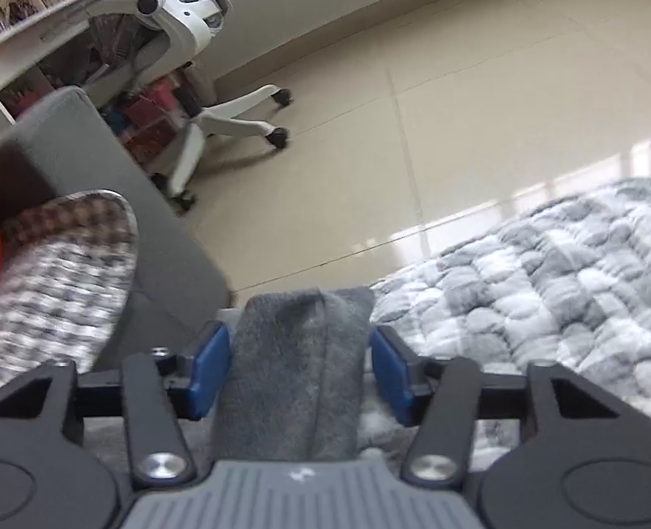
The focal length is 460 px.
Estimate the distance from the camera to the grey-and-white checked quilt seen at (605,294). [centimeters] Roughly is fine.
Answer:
15
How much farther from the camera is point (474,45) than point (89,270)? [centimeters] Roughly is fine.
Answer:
72
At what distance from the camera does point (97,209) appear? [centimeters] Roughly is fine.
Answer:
53
